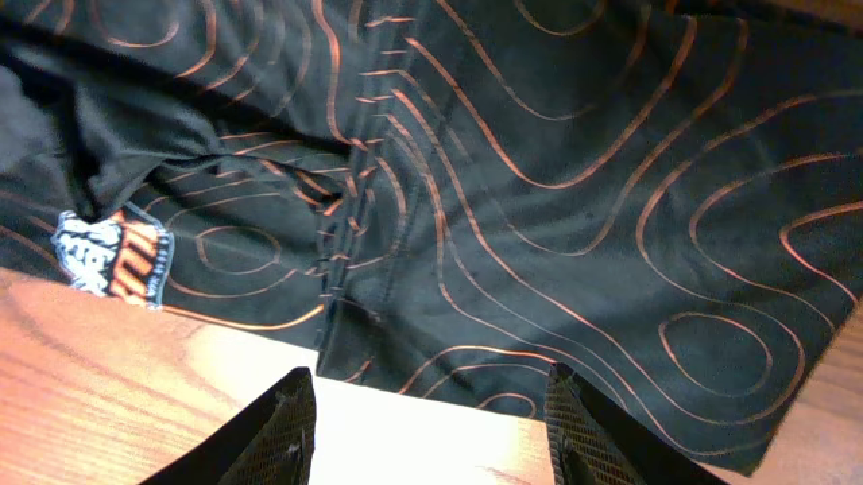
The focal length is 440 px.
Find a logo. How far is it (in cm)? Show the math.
Position in the image: (115, 251)
Edges: (55, 235), (170, 263)
Apparent size = sqrt((170 - 55)^2 + (263 - 235)^2) = 118 px
Actual size: about 5.6 cm
Distance = focal length * actual size / apparent size = 440 * 5.6 / 118 = 20.9 cm
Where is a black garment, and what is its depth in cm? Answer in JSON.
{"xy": [478, 190], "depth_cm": 17.3}
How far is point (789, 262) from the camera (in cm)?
16.1
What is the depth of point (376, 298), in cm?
19.5
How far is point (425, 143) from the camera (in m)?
0.17
